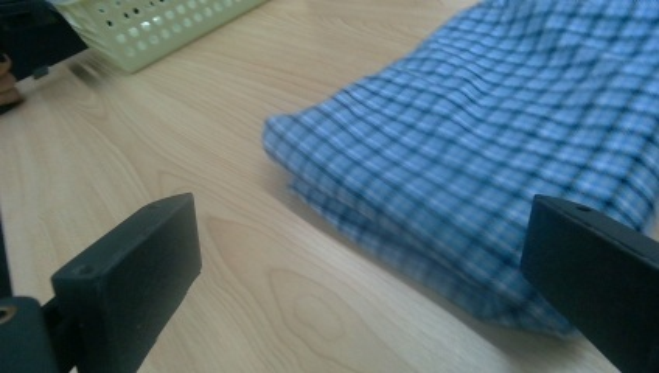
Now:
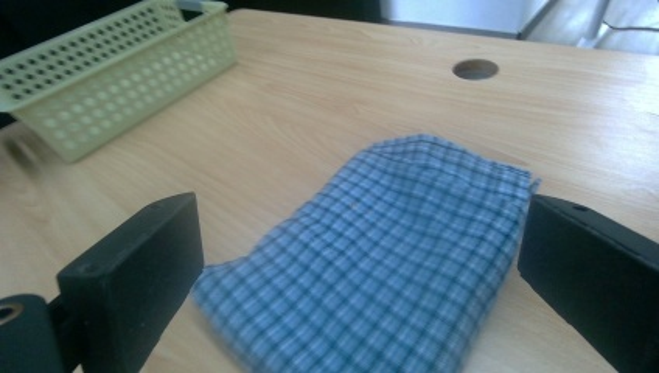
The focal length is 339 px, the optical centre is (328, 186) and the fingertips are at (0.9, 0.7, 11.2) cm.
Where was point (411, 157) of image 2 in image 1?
out of view
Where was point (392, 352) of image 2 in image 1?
[537, 189]
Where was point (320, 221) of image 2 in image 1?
[418, 69]
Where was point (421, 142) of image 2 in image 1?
out of view
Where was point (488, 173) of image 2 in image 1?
out of view
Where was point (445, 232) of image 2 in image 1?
[603, 55]
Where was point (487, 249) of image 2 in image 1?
out of view
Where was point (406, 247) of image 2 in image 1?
[542, 82]
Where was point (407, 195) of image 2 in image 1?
[535, 34]
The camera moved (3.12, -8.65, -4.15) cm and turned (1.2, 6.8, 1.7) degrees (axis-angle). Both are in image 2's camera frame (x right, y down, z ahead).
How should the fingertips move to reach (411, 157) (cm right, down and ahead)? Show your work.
Same point in image 1: out of view, so can't triangulate
Estimated depth ≈ 24.8 cm
Right of the camera = (x − centre x) × depth / focal length = (411 − 328) × 24.8 / 339 = 6.1 cm
Down from the camera = (y − centre y) × depth / focal length = (157 − 186) × 24.8 / 339 = -2.1 cm
Offset = (right, down, depth) − fingertips = (6.1, -2.1, 24.8) − (0.9, 0.7, 11.2) = (5.2, -2.8, 13.6) cm
Between the fingers? no
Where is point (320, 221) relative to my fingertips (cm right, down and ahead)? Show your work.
Same point in image 1: (418, 69)
Lens distortion: small
Without the rotation = (418, 69) rotated by (-1.2, -6.8, -1.7) degrees = (372, 78)
Shift in y = 78 − 221 = -143 px
Pixels from centre = 78 − 186 = -108 px
Depth = (focal length × move down − pixels from centre × move ahead) / shift = (339 × (-8.65) − (-108) × (-4.15)) / (-143) = (-2932.35 − 448.2) / (-143) = -3380.55 / (-143) = 23.6 cm
Right of the camera = (x − centre x) × depth / focal length = (320 − 328) × 23.6 / 339 = -0.6 cm
Down from the camera = (y − centre y) × depth / focal length = (221 − 186) × 23.6 / 339 = 2.4 cm
Offset = (right, down, depth) − fingertips = (-0.6, 2.4, 23.6) − (0.9, 0.7, 11.2) = (-1.5, 1.7, 12.4) cm
Between the fingers? no
